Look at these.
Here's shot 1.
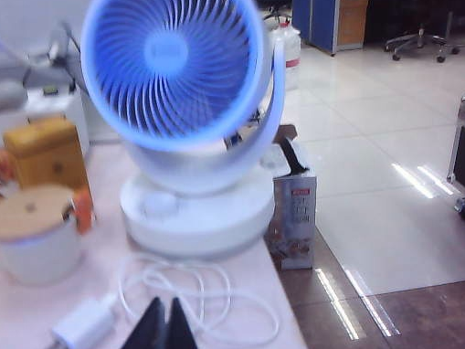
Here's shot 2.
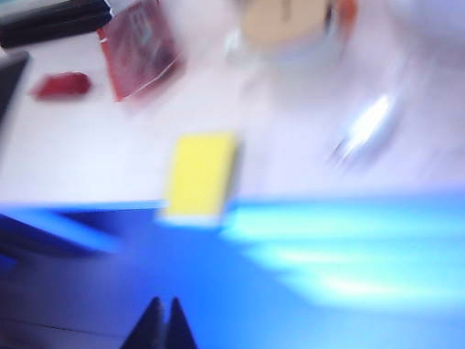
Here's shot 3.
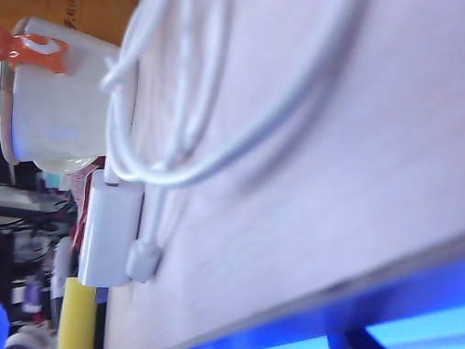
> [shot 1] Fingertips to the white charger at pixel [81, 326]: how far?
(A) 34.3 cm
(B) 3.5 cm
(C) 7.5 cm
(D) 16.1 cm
A
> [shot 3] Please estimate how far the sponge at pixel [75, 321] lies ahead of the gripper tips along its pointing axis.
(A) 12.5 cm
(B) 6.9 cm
A
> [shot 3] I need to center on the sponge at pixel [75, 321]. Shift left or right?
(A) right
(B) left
B
